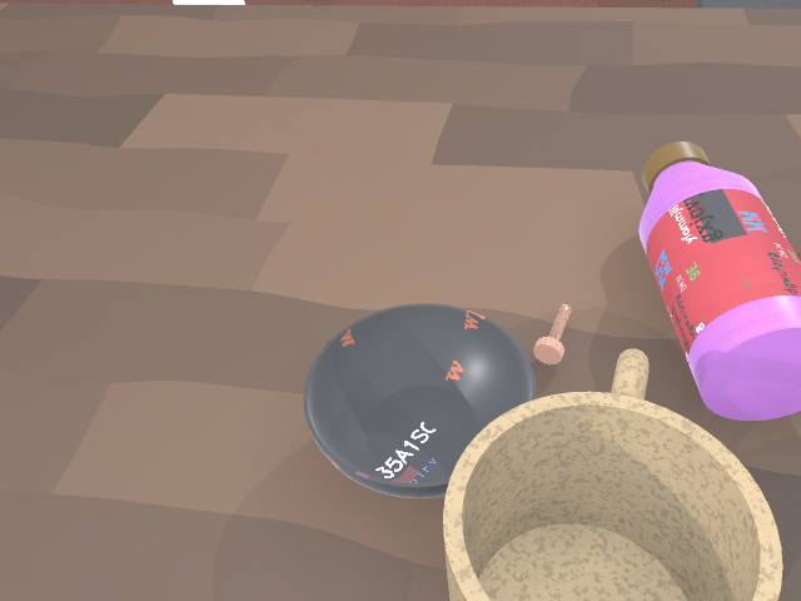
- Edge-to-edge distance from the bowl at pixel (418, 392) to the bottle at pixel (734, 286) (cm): 6.0
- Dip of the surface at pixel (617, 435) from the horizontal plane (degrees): 90
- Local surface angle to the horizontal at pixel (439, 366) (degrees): 43
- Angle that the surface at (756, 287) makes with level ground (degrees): 13
